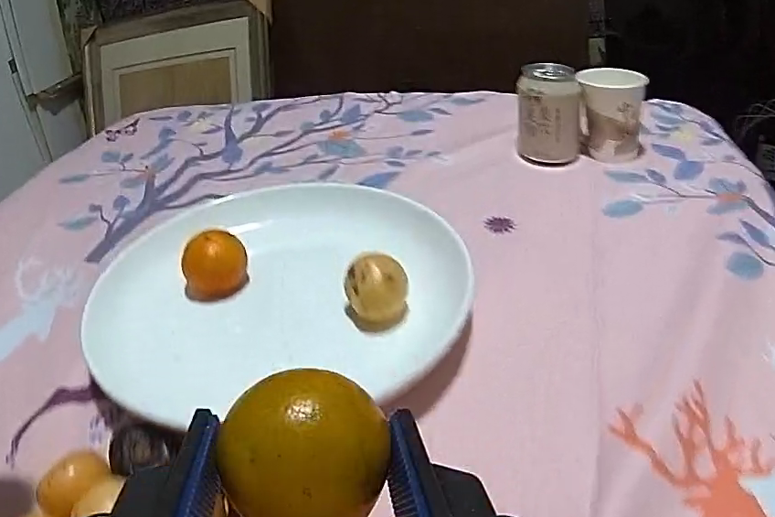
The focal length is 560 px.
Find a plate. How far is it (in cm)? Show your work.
Pixel: (166, 355)
Edges: (81, 325), (473, 278)
Apparent span = √((473 − 81)² + (325 − 278)²) = 395 px
Physical span ≈ 25.3 cm
Depth = focal length × physical span ÷ apparent span = 560 × 25.3 ÷ 395 = 35.9 cm
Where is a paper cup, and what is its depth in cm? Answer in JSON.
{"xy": [613, 95], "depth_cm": 45.4}
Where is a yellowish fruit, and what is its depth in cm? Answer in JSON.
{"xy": [303, 450], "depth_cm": 10.2}
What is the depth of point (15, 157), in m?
1.516
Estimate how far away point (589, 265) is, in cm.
37.4
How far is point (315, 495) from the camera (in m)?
0.102
